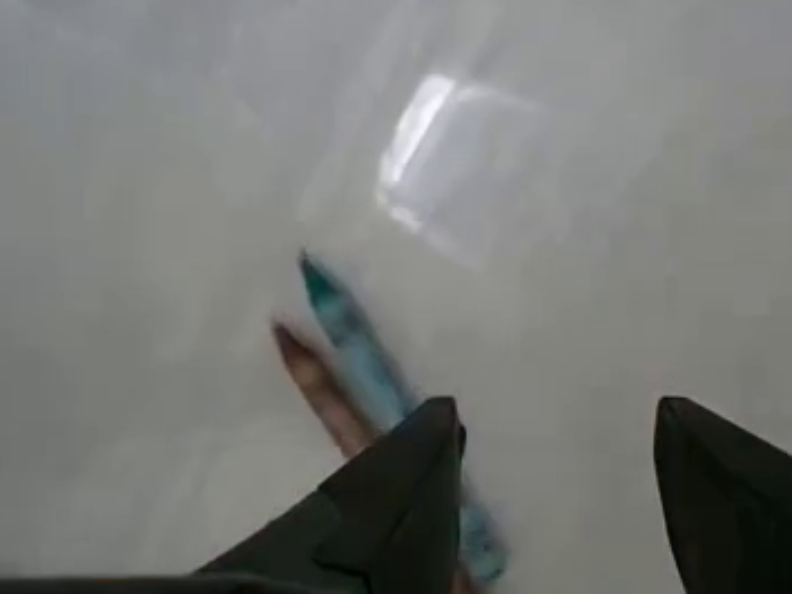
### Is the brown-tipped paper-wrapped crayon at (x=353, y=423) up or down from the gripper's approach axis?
It's down.

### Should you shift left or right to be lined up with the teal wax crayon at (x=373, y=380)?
Easy: left.

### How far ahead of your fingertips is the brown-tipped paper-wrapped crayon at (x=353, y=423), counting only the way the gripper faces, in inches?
2 inches or so.

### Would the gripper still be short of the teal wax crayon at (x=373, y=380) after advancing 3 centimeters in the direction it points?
yes

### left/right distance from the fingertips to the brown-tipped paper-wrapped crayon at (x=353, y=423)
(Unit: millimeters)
43 millimeters left, more or less.

